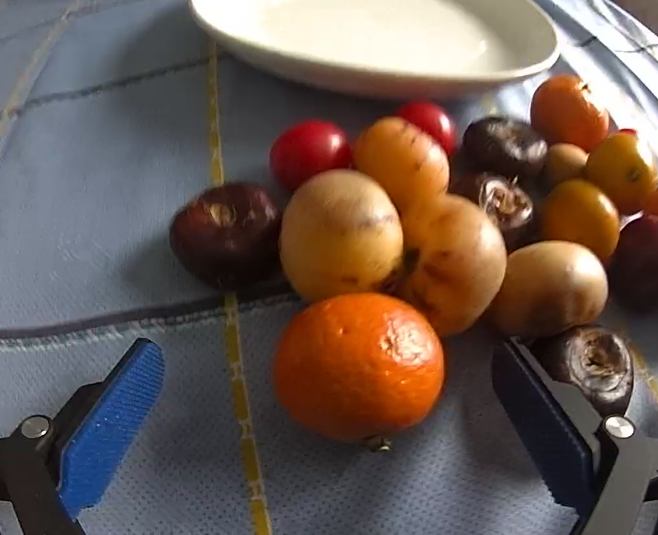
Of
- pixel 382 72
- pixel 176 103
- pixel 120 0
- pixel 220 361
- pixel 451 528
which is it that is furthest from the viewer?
pixel 120 0

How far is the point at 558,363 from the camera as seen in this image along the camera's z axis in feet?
0.368

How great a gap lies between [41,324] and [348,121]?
0.565 ft

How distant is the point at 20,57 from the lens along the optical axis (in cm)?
23.8

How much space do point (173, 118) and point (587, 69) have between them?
31.8 centimetres

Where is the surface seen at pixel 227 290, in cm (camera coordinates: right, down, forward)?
(-3.6, 0.8, 14.2)

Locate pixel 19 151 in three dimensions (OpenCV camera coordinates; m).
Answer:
(-0.184, -0.064, 0.180)

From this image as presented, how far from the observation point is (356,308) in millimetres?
99

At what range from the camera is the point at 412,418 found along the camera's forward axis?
0.097 metres

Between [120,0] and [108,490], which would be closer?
[108,490]

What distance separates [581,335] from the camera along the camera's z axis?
0.118 m

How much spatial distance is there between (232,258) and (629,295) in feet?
0.535

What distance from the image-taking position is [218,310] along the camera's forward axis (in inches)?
5.54

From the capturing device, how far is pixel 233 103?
0.656 feet

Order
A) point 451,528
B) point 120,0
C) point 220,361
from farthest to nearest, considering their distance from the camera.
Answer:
point 120,0
point 220,361
point 451,528

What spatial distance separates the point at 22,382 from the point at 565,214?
22.1 cm

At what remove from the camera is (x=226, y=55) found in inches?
8.84

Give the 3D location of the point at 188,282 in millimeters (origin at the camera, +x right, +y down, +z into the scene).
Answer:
(-53, 6, 146)

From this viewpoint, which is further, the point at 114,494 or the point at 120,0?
the point at 120,0

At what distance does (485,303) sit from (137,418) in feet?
0.345

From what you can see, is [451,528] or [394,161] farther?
[394,161]

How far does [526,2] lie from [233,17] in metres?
0.227

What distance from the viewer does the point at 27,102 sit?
203 millimetres
